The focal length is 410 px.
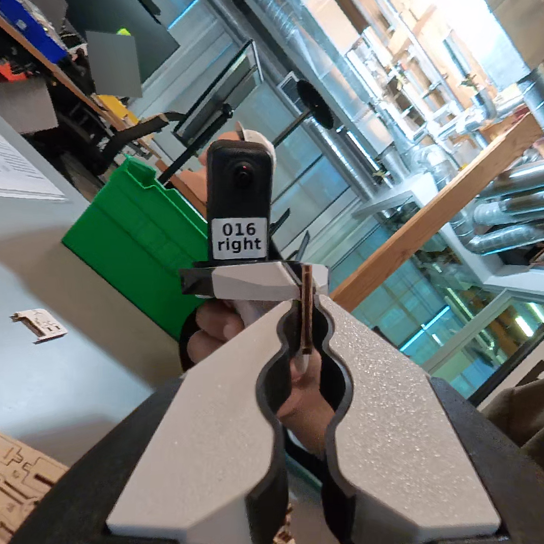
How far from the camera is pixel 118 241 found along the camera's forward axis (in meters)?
0.42

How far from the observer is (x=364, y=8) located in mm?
4620

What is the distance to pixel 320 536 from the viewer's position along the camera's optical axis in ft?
1.07

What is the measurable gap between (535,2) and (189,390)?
304.1 cm

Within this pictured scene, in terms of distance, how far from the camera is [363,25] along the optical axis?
483.1cm

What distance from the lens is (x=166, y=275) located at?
43.0 cm

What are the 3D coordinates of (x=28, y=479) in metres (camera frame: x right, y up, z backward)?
(-0.097, -0.086, -0.163)

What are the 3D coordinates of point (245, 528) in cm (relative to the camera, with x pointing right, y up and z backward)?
(-0.4, -4.4, -6.3)

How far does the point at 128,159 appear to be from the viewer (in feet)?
1.36

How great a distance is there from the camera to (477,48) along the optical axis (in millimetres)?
2569

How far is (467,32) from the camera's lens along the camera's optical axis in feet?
8.43

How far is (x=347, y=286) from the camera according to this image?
2.93 meters

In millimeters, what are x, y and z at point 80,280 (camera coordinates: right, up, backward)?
(-164, -15, -381)
